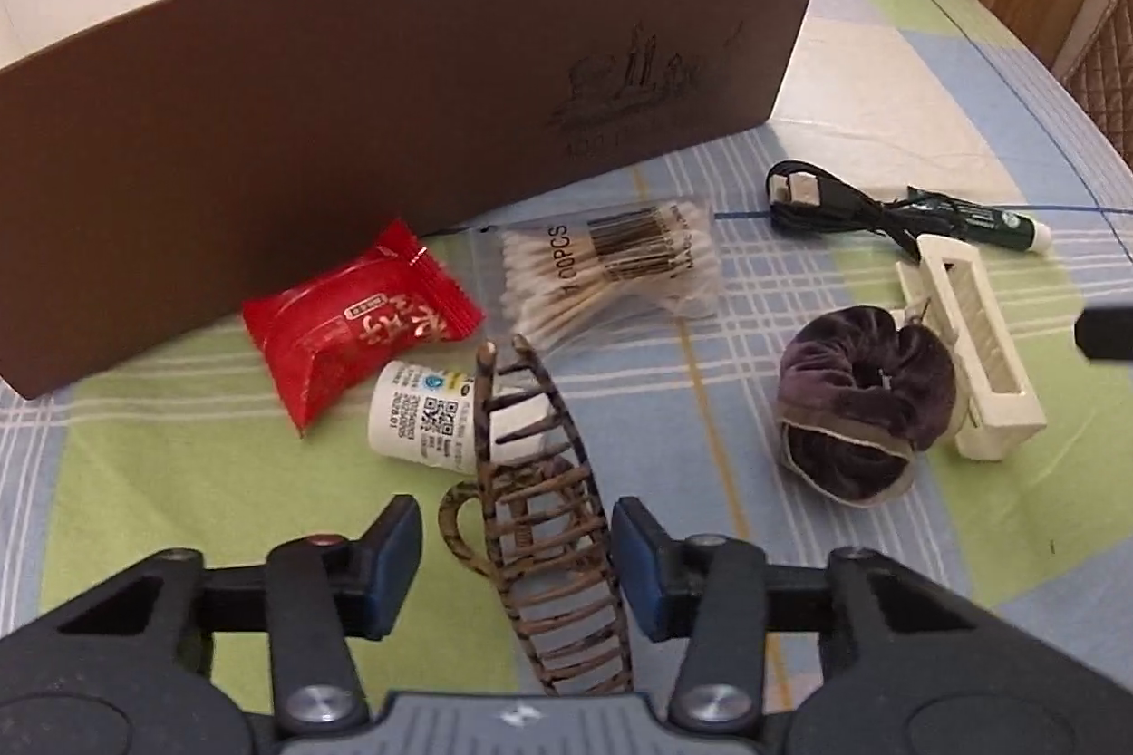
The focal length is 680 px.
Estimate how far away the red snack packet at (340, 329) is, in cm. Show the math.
Actual size ≈ 6.5 cm
Opposite edges: (269, 372), (445, 269)
Apparent size = √((445 − 269)² + (372 − 269)²) = 204 px
Distance = focal length × actual size / apparent size = 680 × 6.5 / 204 = 21.7 cm
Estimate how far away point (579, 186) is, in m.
0.266
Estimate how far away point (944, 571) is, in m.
0.177
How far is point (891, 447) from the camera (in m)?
0.158
